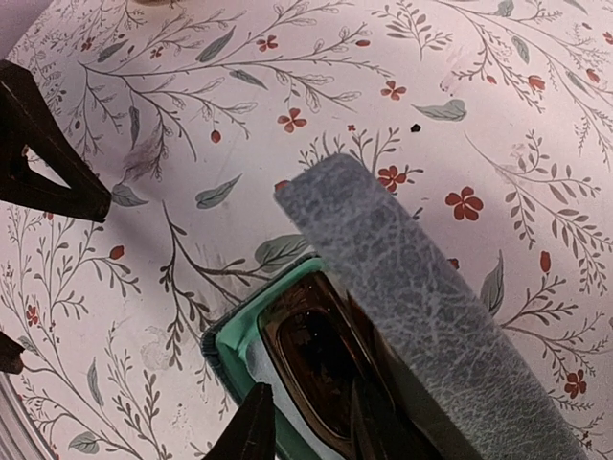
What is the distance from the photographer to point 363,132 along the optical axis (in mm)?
151

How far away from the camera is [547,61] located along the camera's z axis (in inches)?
5.65

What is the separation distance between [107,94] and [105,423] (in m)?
0.22

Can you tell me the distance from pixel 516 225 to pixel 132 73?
25.6 cm

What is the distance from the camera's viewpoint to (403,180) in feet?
0.47

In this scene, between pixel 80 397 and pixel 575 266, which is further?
pixel 80 397

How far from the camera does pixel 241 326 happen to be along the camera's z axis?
0.13 meters

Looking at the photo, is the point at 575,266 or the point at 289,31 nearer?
the point at 575,266

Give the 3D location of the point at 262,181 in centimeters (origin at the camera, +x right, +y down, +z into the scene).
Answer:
(-2.1, -2.2, 15.4)

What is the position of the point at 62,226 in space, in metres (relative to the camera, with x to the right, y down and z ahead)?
(-0.161, -0.001, 0.173)

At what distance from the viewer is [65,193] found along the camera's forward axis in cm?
11.9

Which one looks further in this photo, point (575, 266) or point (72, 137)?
point (72, 137)

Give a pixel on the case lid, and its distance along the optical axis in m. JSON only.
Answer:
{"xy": [422, 308], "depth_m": 0.049}

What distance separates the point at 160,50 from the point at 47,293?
18.5 centimetres

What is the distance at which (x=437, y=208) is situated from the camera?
137mm

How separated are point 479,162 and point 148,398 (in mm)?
200

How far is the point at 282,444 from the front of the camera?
115 millimetres

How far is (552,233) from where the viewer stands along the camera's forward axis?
0.12 metres
